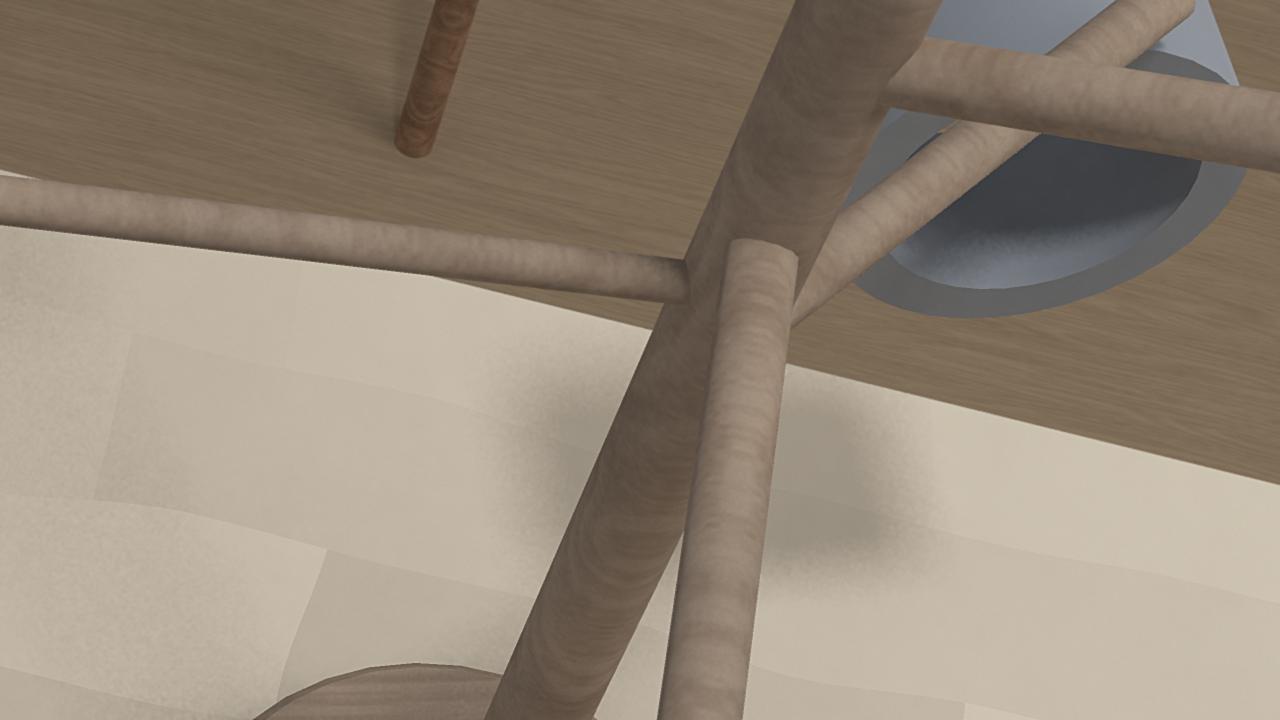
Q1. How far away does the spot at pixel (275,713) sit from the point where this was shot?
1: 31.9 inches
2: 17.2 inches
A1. 1

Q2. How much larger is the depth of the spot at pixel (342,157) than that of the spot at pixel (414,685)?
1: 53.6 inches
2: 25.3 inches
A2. 1

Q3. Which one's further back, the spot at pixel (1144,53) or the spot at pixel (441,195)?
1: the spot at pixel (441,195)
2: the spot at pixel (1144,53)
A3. 1

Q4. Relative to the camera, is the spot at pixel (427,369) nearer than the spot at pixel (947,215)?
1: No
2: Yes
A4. 1

